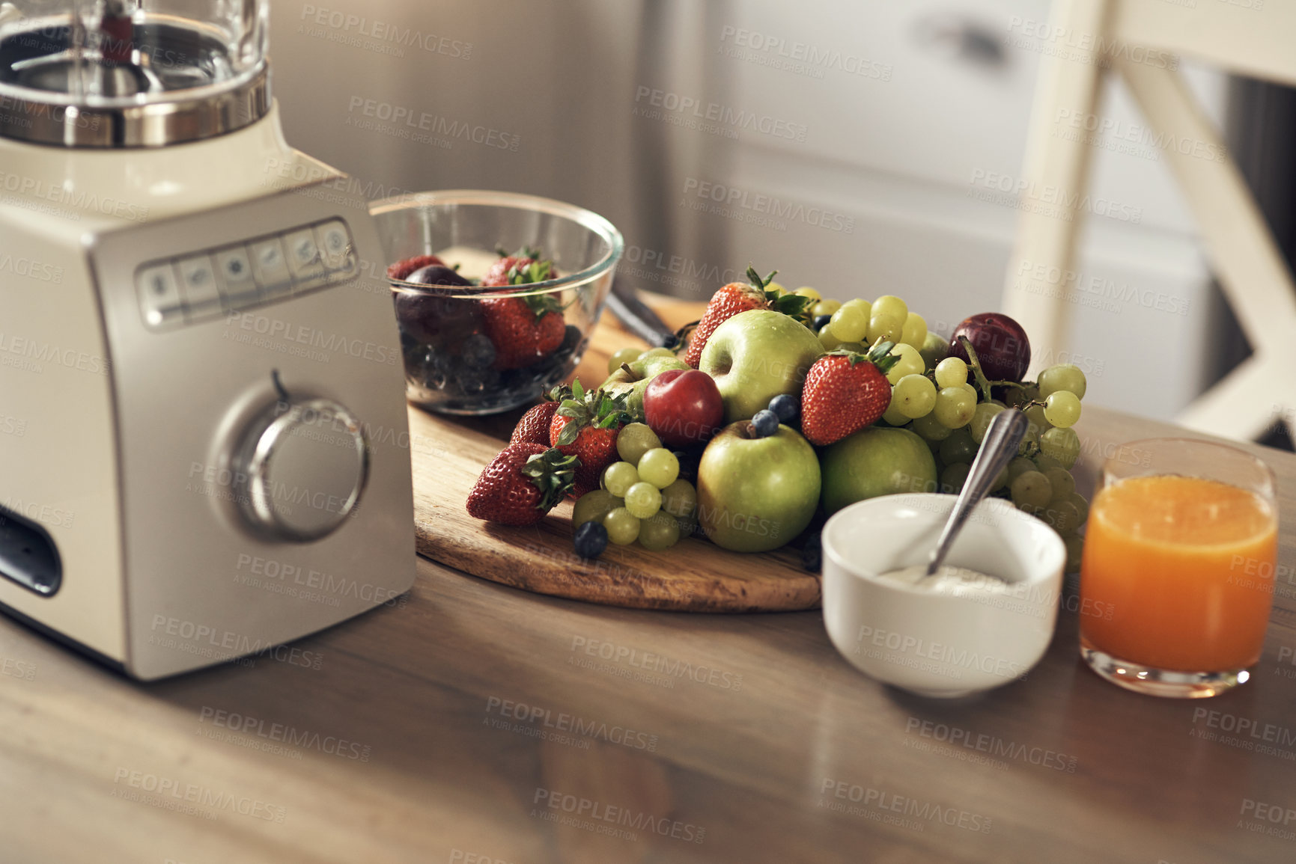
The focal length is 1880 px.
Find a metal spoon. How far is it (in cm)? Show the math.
Location: (981, 477)
Edges: (925, 578), (1017, 411)
Size in the image = √((1017 - 925)² + (578 - 411)²) = 191 px
True size ≈ 9.2 cm
Depth = focal length · true size / size in the image = 1880 · 9.2 / 191 = 90.6 cm
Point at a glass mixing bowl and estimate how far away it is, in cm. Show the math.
Location: (473, 315)
Edges: (416, 403), (558, 201)
Size in the image = √((558 - 416)² + (403 - 201)²) = 247 px
True size ≈ 15.0 cm
Depth = focal length · true size / size in the image = 1880 · 15.0 / 247 = 114.2 cm
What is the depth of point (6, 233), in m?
0.817
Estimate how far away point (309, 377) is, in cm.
86.1
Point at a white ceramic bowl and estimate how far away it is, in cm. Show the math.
Location: (929, 618)
Edges: (823, 579), (1056, 608)
Size in the image = √((1056 - 823)² + (608 - 579)²) = 235 px
True size ≈ 10.8 cm
Depth = focal length · true size / size in the image = 1880 · 10.8 / 235 = 86.4 cm
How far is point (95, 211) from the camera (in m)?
0.815
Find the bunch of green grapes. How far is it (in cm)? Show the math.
Location: (971, 410)
Edges: (802, 288), (1088, 503)
Size in the image = √((1088 - 802)² + (503 - 288)²) = 358 px
True size ≈ 19.2 cm
Depth = focal length · true size / size in the image = 1880 · 19.2 / 358 = 100.8 cm
